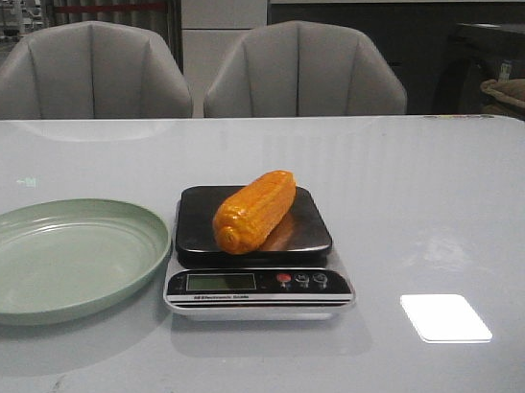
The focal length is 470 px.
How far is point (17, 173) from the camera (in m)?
0.689
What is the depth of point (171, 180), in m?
0.658
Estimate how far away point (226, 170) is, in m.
0.698
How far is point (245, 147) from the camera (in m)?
0.798
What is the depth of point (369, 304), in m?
0.393
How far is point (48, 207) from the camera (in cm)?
50.0
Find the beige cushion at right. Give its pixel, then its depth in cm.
(504, 97), 161.5 cm
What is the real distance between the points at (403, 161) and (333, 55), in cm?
56.8
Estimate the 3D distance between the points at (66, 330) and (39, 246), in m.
0.130
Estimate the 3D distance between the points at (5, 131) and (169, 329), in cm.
69.0
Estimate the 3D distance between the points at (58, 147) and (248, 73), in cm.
57.8
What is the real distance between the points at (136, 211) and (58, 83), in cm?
82.0
